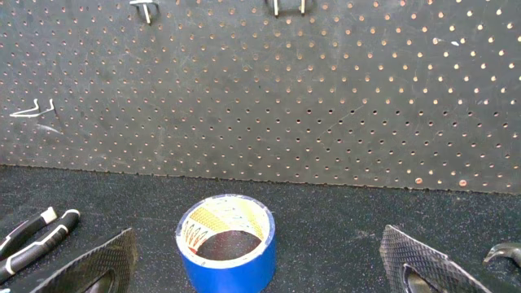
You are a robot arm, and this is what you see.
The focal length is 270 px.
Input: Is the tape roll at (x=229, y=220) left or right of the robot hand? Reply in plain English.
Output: To grasp the tape roll at (x=229, y=220), the jaws have to slide left.
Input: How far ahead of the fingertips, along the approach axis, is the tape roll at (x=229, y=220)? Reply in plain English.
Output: Along the gripper's pointing direction, the tape roll at (x=229, y=220) lies ahead of the fingertips by 0.149m.
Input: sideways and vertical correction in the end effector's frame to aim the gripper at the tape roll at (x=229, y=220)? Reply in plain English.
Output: The sideways and vertical offset from the gripper's axis to the tape roll at (x=229, y=220) is 0.036m left and 0.136m down.
